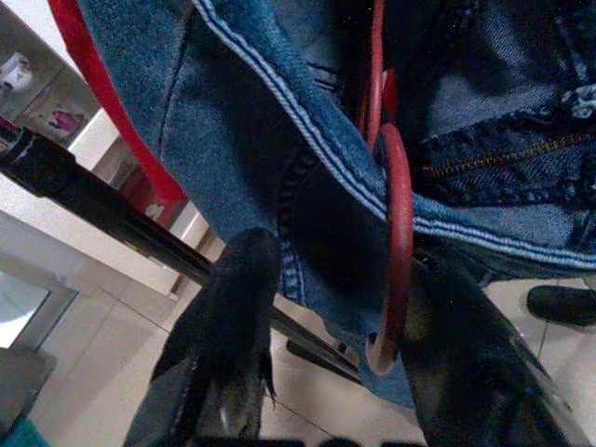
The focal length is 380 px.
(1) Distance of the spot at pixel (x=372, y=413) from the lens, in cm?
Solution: Roughly 77.3 centimetres from the viewpoint.
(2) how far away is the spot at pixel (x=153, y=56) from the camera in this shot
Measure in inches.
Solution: The depth is 4.8 inches.
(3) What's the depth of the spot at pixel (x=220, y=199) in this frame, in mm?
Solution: Depth: 159 millimetres.
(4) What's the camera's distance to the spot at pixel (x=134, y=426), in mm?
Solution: Maybe 61 millimetres.
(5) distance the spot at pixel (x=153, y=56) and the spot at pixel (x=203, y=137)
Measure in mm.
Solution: I get 31 millimetres.
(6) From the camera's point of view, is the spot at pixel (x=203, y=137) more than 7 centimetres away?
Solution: Yes
